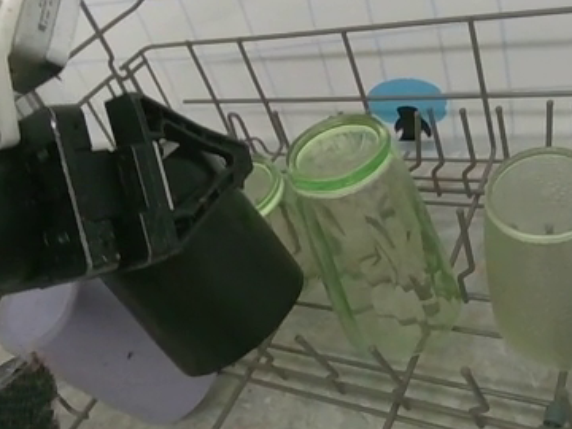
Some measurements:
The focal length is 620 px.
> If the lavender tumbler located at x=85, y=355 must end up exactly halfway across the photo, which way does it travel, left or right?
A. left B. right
B. right
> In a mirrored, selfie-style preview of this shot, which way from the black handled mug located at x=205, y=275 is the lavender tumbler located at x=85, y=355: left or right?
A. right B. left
A. right
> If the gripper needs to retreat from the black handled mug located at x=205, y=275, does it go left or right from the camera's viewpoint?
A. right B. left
A. right
